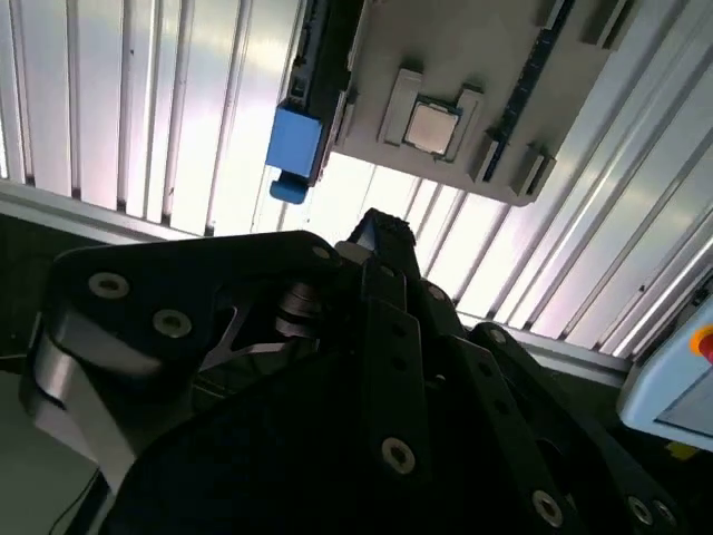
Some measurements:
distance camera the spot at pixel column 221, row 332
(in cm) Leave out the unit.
9.5
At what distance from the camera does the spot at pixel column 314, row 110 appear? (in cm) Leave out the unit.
19.0
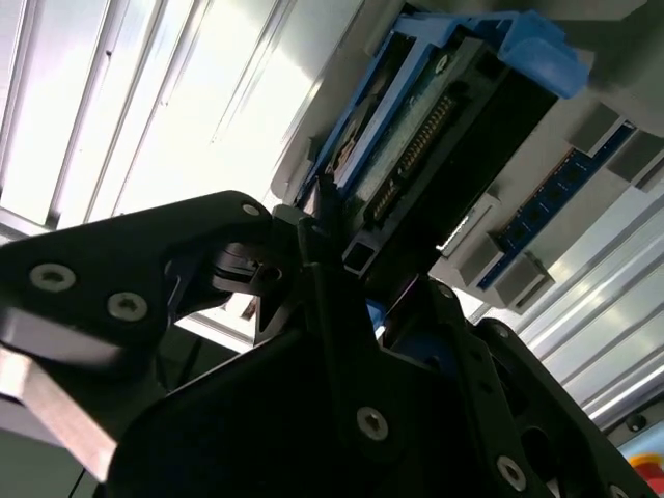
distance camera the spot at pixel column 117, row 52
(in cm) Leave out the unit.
24.4
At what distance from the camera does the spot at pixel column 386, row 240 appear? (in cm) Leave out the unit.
11.7
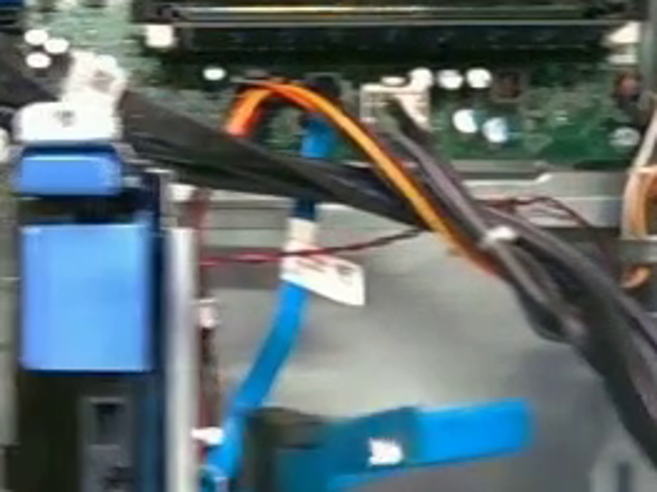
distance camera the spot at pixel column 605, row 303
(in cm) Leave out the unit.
25.5
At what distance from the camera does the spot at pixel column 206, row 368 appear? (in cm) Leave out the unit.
26.3
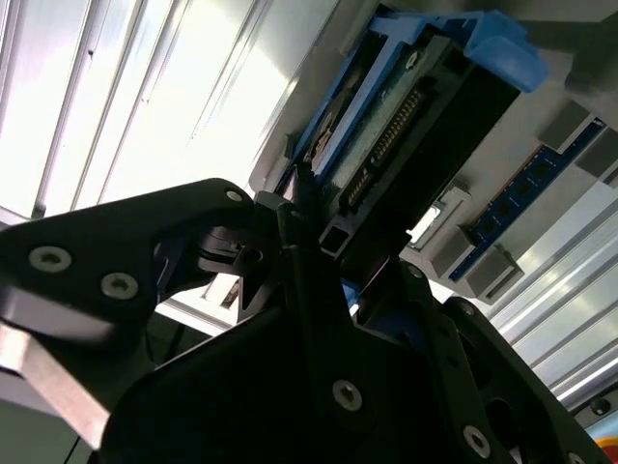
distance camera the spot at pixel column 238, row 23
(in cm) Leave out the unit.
22.4
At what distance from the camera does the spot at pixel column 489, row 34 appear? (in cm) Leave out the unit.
9.0
